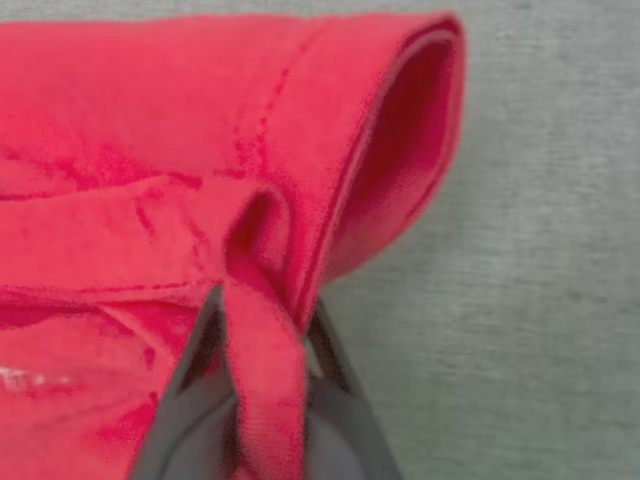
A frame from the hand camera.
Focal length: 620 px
What's the distance from my viewpoint to the surface at (506,23)? Use cm.

15 cm

What's the depth to the surface at (10,163)? Use cm.

15 cm

Who is nearer to the camera, the surface at (49,88) or the surface at (8,11)?

The surface at (49,88)

What depth does the camera see the surface at (618,100) at? Use cm.

15 cm

What's the range from the camera to the surface at (25,340)? Use cm.

14 cm

Judge whether the surface at (343,301) lies more than 22 cm away from the camera.

No

Distance from the surface at (49,88) to the surface at (343,301)? Use cm.

9 cm

